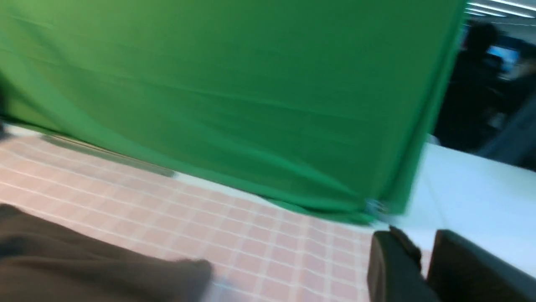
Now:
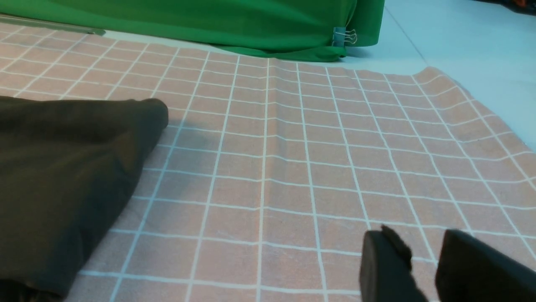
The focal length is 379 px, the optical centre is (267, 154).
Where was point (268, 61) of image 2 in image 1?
[306, 219]
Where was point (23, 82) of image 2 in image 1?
[108, 221]
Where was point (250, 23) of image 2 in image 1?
[295, 184]
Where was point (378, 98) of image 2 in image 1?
hidden
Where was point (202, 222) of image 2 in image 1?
out of view
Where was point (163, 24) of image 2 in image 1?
[223, 174]
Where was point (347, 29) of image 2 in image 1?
[379, 200]
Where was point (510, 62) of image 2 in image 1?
[535, 246]
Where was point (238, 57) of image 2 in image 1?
[282, 212]
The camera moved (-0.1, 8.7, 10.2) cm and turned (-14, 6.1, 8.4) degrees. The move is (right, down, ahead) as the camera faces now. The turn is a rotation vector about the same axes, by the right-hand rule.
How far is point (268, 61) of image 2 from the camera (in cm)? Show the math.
Same point in image 1: (306, 219)
Lens distortion: small
Corrected for the turn = (306, 219) rotated by (14, -6.1, -8.4) degrees = (267, 123)
Disparity in y = 123 - 61 = 62 px
Pixels from centre = 123 - 154 = -31 px
Depth = (focal length * move down - pixels from centre * move ahead) / disparity = (379 * 8.7 - (-31) * 10.2) / 62 = (3297.3 - (-316.2)) / 62 = 3613.5 / 62 = 58.3 cm
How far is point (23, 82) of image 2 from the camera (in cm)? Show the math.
Same point in image 1: (108, 221)
Lens distortion: small
Corrected for the turn = (108, 221) rotated by (14, -6.1, -8.4) degrees = (67, 155)
Disparity in y = 155 - 82 = 73 px
Pixels from centre = 155 - 154 = 1 px
Depth = (focal length * move down - pixels from centre * move ahead) / disparity = (379 * 8.7 - 1 * 10.2) / 73 = (3297.3 - 10.2) / 73 = 3287.1 / 73 = 45.0 cm
